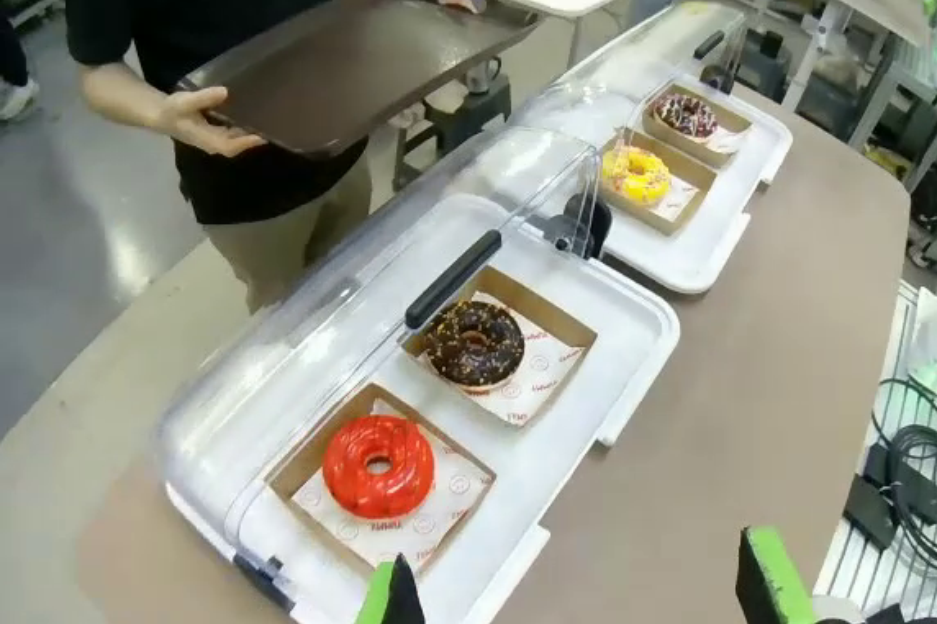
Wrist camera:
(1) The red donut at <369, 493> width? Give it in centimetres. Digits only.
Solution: 9
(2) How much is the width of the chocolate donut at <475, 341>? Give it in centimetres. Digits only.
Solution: 9
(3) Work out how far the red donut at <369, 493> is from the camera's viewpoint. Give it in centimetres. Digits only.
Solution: 46
